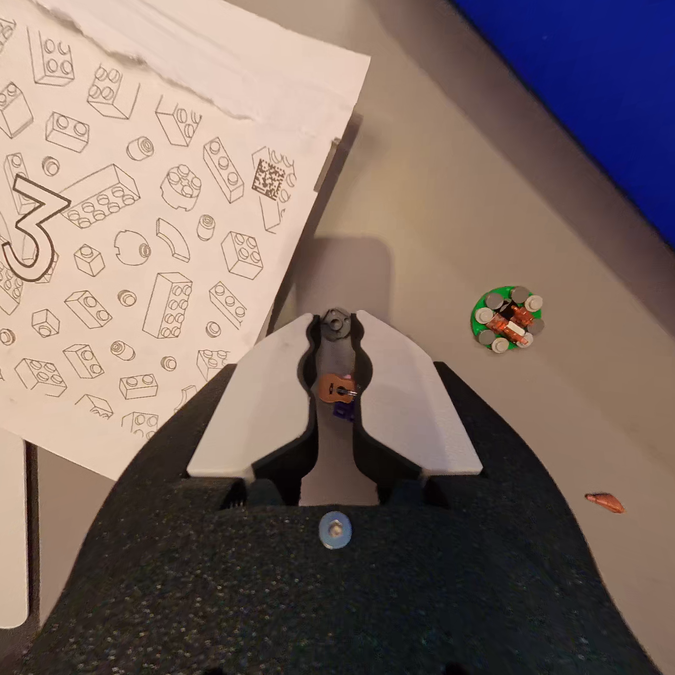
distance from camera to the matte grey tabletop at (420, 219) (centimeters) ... 13.1
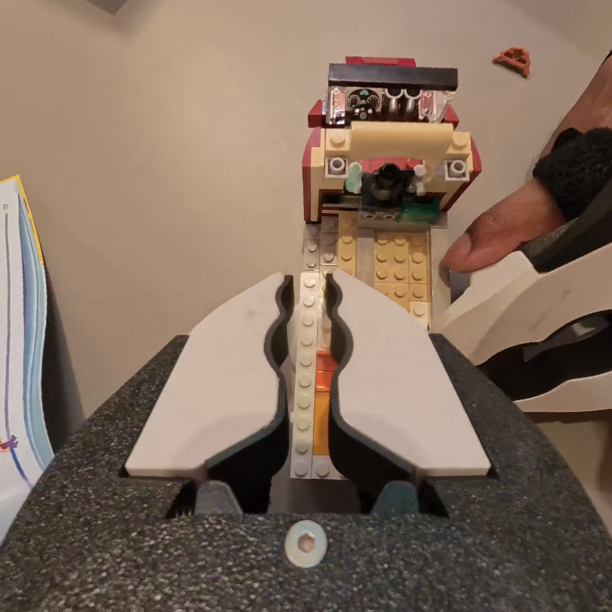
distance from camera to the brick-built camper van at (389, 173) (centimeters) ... 13.0
